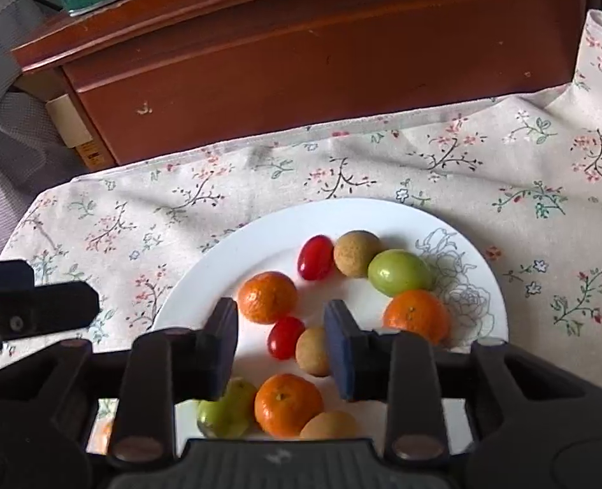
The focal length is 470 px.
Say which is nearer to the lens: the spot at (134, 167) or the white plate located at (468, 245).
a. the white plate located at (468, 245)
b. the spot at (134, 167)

a

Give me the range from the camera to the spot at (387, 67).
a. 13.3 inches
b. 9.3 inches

a

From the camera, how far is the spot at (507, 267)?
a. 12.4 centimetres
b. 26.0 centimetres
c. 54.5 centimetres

b

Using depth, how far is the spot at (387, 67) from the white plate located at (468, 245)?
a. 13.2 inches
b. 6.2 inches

b

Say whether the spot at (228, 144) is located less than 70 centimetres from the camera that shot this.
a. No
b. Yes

b

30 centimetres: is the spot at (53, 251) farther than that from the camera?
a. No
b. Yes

b

